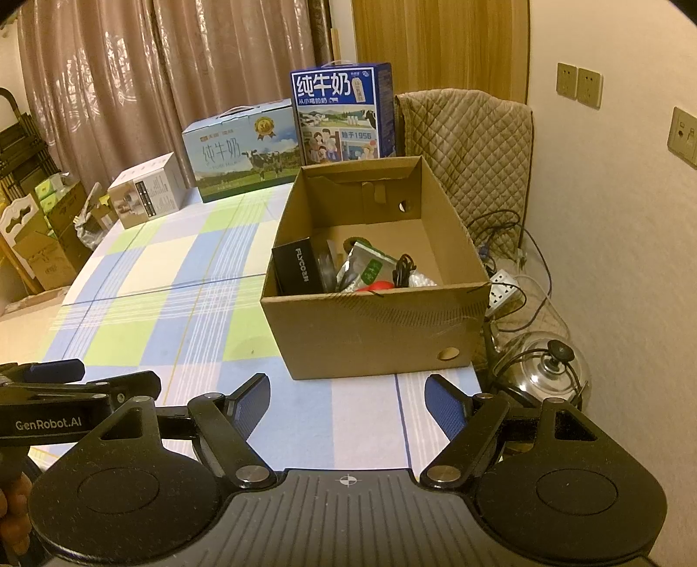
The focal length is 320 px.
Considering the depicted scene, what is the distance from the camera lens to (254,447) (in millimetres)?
318

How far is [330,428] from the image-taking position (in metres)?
0.329

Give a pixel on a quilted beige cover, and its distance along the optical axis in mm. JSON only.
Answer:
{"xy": [470, 148], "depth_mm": 780}

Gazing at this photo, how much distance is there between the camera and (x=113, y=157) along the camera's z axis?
1.384 metres

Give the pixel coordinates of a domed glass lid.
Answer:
(544, 370)

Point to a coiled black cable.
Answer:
(403, 268)

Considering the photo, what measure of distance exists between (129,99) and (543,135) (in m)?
1.883

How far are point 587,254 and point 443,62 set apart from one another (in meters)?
0.618

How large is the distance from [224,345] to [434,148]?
0.706 meters

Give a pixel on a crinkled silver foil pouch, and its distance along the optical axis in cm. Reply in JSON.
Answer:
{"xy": [366, 266], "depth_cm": 45.1}

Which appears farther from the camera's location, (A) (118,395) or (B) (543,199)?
(B) (543,199)

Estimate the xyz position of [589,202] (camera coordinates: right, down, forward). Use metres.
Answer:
(0.585, -0.242, 0.606)

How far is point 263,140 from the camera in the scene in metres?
0.682

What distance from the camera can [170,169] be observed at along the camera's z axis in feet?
2.361

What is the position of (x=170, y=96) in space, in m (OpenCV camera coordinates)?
(-0.896, -1.037, 1.218)

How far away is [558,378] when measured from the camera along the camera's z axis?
49.0cm

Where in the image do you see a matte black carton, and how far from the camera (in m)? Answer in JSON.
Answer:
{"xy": [296, 270], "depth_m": 0.338}

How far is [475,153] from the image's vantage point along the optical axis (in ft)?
2.593

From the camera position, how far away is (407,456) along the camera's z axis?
29.8cm

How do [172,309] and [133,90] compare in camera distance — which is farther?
[133,90]

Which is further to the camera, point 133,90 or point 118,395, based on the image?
point 133,90

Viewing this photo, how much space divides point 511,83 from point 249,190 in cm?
79.9
